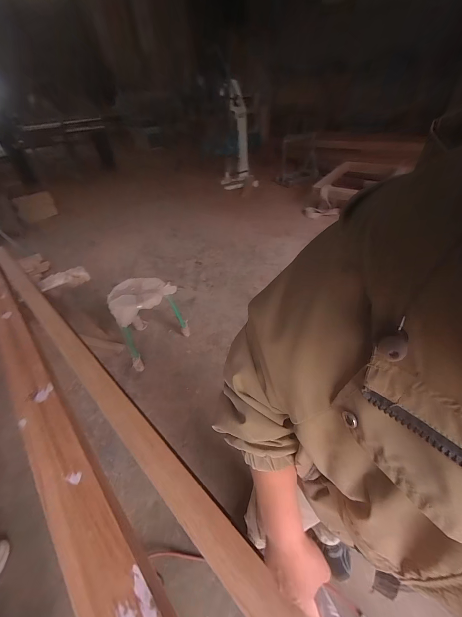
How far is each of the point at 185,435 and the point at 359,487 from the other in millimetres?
1167

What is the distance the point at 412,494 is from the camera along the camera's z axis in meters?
0.136

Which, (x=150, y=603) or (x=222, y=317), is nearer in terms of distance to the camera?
(x=150, y=603)

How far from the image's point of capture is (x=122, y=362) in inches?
60.37

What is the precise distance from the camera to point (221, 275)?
2.437 m

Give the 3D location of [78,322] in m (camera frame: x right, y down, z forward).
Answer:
(-0.883, 0.090, 1.446)

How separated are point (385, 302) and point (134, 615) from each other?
0.586 m

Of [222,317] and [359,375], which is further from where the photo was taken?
[222,317]

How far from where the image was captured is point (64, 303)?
4.499 ft

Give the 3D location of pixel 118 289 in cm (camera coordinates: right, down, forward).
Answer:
(-65.4, -10.6, 144.7)

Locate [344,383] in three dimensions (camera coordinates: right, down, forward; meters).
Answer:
(0.074, 0.049, 0.159)

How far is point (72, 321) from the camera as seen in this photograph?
141.3 centimetres

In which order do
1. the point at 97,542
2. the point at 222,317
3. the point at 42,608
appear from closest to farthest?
the point at 97,542
the point at 42,608
the point at 222,317

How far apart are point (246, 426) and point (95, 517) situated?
435mm

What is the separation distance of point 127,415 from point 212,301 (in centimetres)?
144.5

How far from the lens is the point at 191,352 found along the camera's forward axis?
1650 millimetres

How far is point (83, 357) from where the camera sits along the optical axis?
2.606ft

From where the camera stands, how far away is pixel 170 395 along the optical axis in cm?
135.8

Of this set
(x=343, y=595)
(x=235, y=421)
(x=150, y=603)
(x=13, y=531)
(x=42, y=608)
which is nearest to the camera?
(x=235, y=421)

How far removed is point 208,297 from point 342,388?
1940 millimetres

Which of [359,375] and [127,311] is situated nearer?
[359,375]

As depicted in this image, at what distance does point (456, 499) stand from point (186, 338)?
163.4cm

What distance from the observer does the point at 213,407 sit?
1351mm
